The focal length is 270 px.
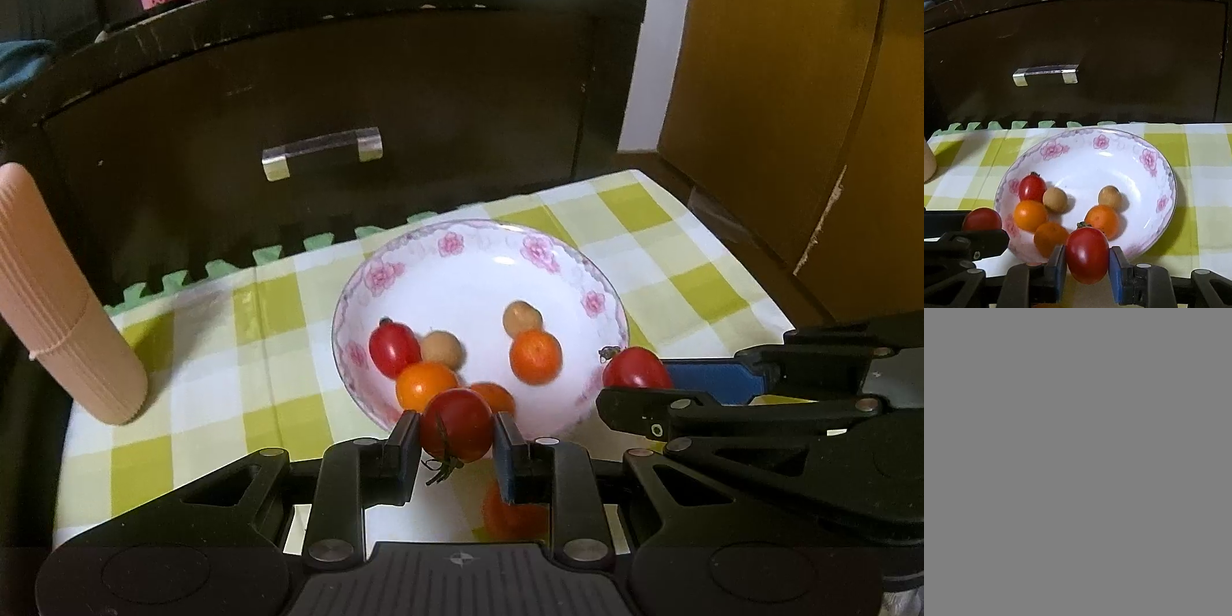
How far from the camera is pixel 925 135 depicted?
47.2 cm

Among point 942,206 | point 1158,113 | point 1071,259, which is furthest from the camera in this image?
point 1158,113

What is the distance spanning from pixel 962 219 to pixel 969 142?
0.861ft

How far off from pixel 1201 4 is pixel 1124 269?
0.957 feet

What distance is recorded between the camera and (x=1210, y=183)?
0.280 m

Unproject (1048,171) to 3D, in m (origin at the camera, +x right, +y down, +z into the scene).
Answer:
(-0.035, 0.021, 0.322)

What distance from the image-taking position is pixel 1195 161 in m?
0.306

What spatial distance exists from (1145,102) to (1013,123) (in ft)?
0.687

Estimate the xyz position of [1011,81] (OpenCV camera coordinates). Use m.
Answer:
(-0.098, -0.110, 0.390)

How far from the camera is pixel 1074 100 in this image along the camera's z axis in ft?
1.266

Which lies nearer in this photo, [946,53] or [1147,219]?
[1147,219]

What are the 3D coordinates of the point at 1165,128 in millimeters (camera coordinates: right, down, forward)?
(118, -36, 353)

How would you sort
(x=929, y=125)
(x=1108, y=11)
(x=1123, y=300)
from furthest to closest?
(x=929, y=125), (x=1108, y=11), (x=1123, y=300)

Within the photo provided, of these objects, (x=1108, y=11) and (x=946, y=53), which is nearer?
(x=1108, y=11)

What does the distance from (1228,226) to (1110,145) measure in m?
0.165

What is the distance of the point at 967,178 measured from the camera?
1.175ft

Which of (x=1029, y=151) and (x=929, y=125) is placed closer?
(x=1029, y=151)

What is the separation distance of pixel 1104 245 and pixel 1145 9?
0.266 meters

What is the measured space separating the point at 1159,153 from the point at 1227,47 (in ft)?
0.525

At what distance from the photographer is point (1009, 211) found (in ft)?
0.900

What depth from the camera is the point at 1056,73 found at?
34.4cm

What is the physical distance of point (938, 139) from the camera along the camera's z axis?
1.455 ft

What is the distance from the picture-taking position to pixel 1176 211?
264 millimetres
